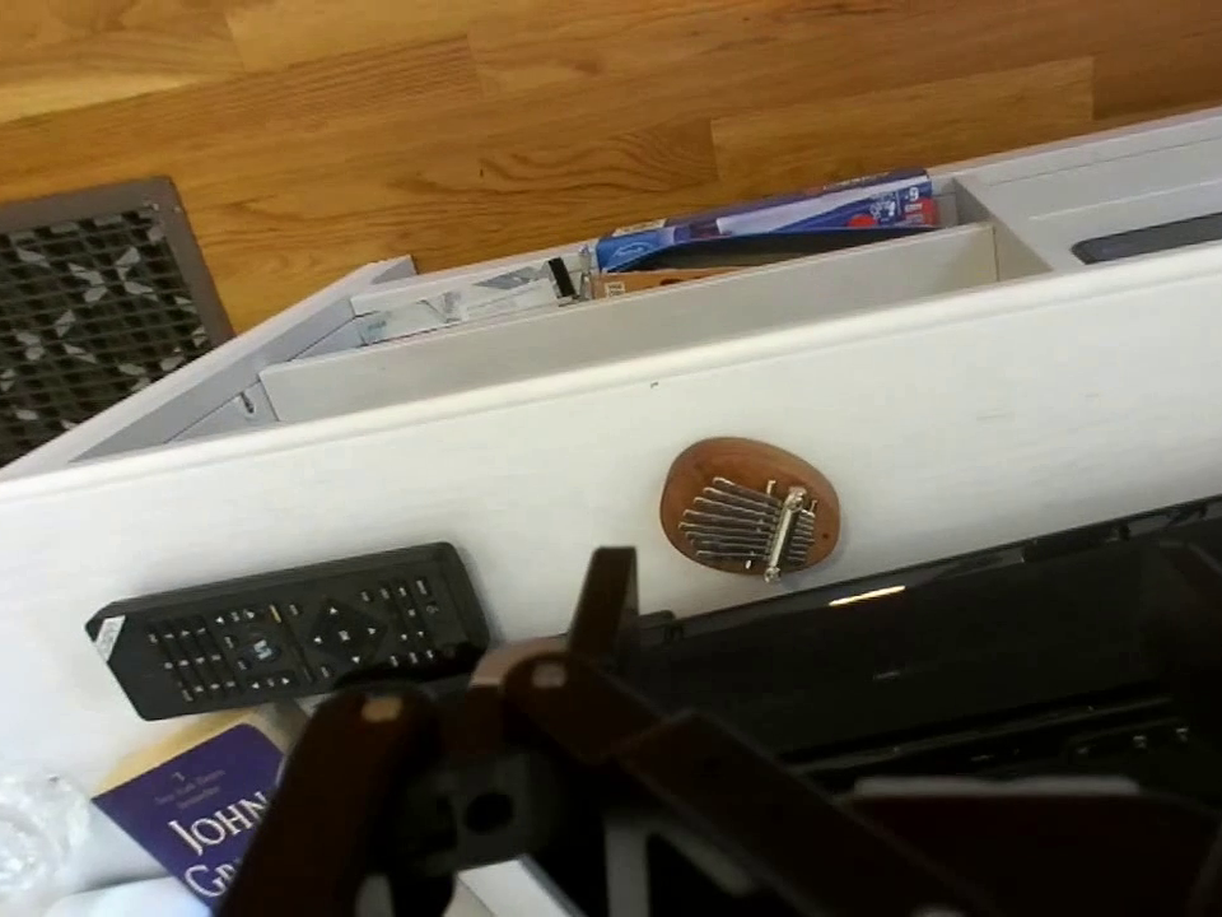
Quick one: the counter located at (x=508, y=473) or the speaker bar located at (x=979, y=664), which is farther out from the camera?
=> The counter.
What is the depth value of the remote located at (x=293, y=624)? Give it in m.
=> ~0.383 m.
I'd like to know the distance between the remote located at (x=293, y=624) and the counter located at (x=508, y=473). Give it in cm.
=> ~11.0 cm.
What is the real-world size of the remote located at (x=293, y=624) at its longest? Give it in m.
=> ~0.160 m.
